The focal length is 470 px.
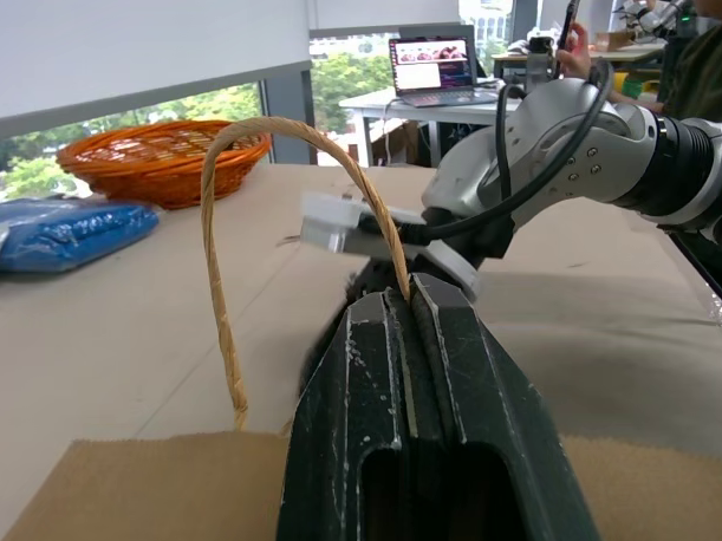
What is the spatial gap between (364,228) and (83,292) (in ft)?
1.06

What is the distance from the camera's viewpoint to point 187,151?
0.73 metres

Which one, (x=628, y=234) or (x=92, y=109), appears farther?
(x=92, y=109)

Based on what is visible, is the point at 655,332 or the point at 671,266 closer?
the point at 655,332

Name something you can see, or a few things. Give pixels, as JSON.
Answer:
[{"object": "handle", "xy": [212, 249]}]

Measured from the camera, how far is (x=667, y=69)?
109.2 centimetres

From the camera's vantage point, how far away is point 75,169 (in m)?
0.55

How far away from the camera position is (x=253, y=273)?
44.0cm

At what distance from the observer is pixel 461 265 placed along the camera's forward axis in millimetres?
252

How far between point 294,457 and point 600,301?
0.37 m

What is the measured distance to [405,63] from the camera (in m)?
1.47

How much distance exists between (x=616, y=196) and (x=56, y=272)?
495 millimetres

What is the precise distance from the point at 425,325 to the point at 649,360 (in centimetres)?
30.0

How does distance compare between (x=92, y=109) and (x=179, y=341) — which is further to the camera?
(x=92, y=109)

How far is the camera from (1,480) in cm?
24.2

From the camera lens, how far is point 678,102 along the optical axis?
0.94 metres

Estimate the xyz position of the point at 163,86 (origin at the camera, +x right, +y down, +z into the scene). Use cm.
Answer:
(-39.3, -36.6, 92.5)

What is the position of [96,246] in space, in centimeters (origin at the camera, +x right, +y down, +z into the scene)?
(-26.6, -2.4, 46.6)
